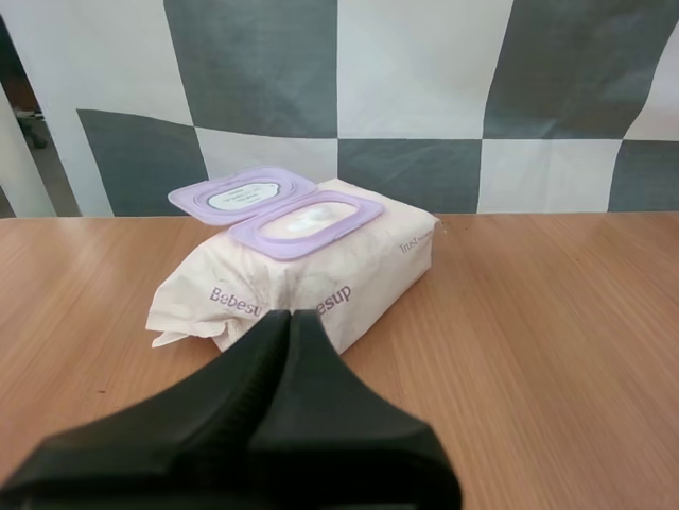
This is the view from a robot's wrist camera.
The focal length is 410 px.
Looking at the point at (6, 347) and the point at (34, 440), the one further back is the point at (6, 347).
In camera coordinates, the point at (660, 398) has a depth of 25.9 centimeters.
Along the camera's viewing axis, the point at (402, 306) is 32.7 centimeters out.
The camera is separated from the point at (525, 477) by 21.6 centimeters.
